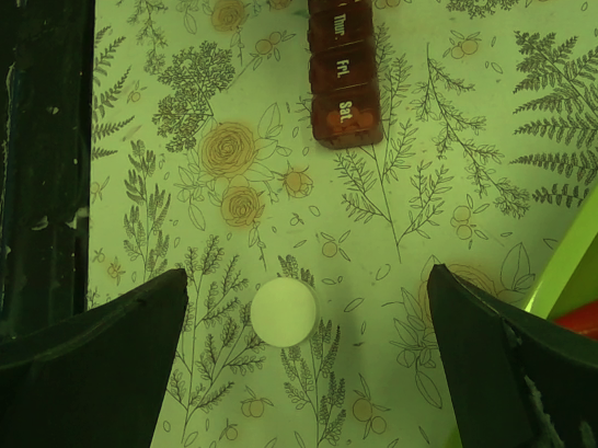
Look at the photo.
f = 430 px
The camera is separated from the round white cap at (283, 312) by 239 millimetres.
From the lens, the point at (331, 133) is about 245 millimetres away.
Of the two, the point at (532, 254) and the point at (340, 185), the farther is the point at (340, 185).
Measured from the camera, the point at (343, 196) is 257 millimetres away.
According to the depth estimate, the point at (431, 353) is 223 millimetres from the camera.
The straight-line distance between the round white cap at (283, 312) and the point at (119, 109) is 200 millimetres.
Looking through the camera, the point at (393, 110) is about 260 millimetres away.
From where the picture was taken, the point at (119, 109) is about 319 millimetres away.
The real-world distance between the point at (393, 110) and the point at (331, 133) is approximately 45 millimetres.
